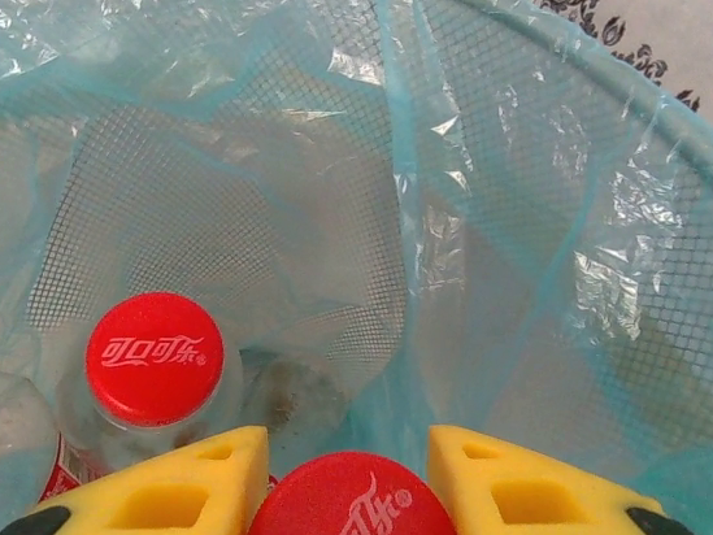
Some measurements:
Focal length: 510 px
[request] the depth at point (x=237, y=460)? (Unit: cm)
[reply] 7.7
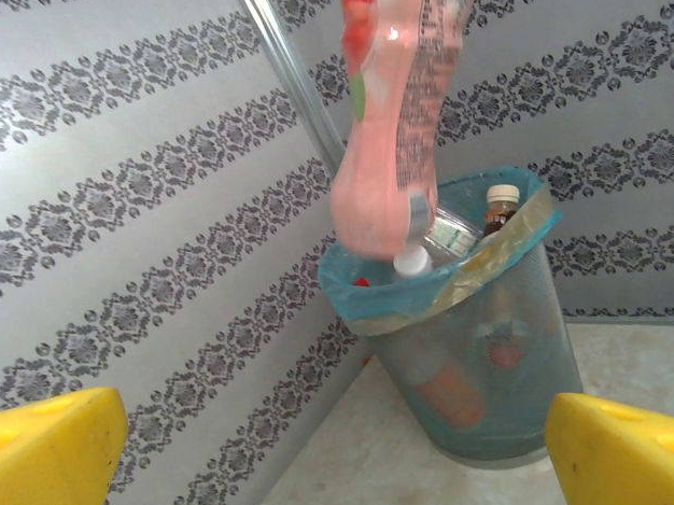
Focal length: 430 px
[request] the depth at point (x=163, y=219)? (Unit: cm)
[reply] 58.3
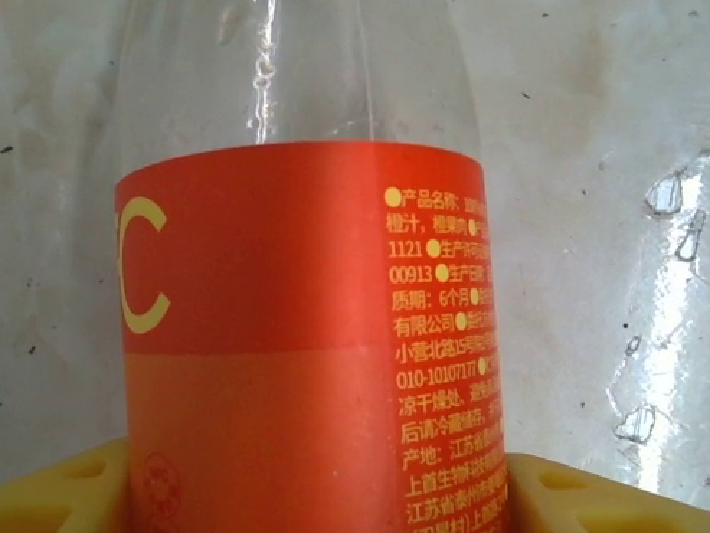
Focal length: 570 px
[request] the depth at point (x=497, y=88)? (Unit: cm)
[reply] 12.2
